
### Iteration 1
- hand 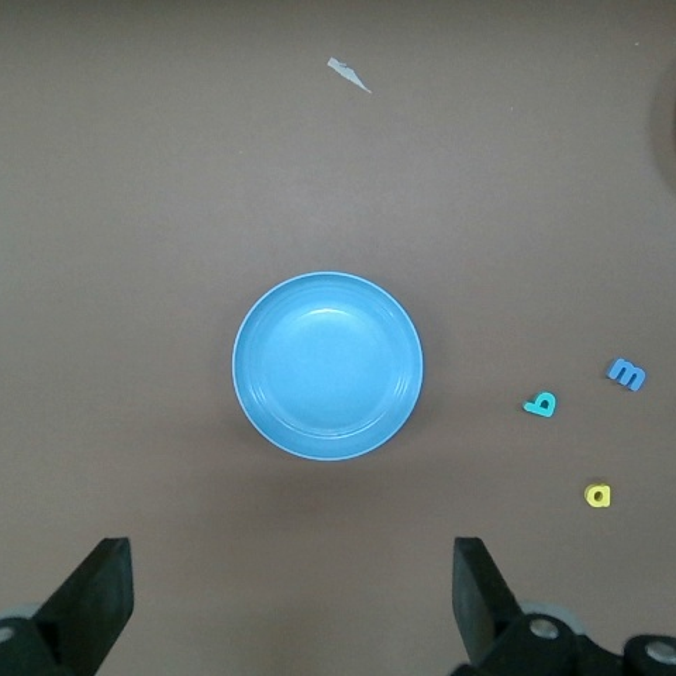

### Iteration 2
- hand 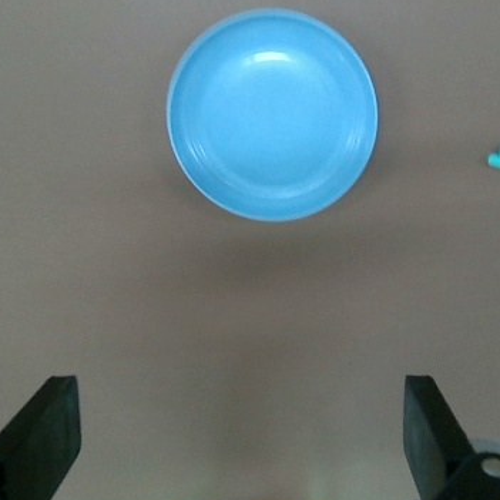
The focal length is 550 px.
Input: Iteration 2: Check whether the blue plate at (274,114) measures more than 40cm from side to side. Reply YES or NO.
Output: NO.
